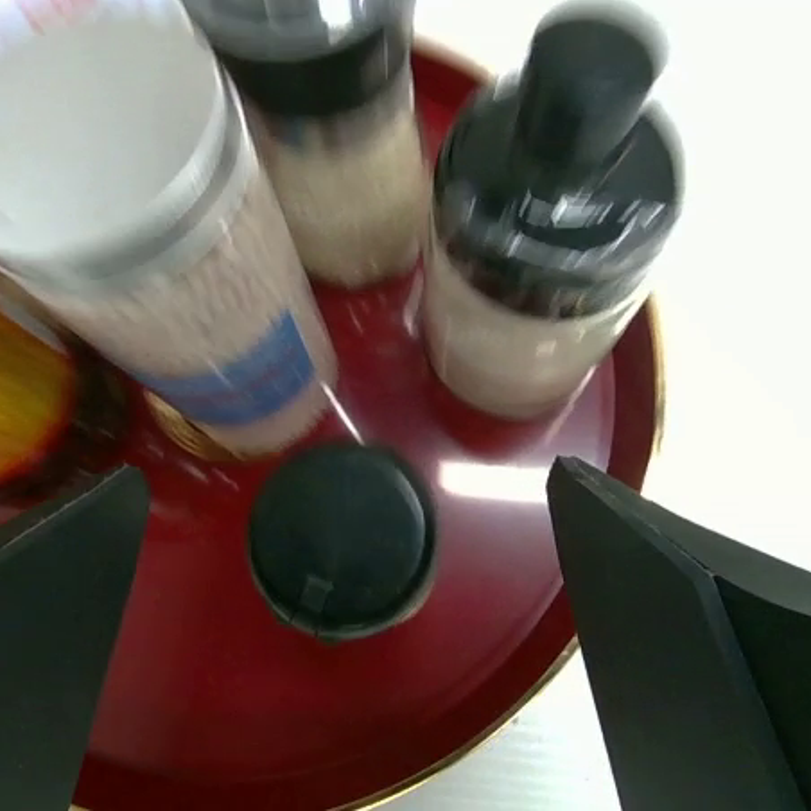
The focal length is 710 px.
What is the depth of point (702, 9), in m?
0.31
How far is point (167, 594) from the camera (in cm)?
24.8
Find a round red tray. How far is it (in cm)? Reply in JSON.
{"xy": [228, 711], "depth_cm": 23.4}
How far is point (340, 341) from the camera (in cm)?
27.1
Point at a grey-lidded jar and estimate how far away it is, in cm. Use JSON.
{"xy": [92, 164], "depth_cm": 12.4}
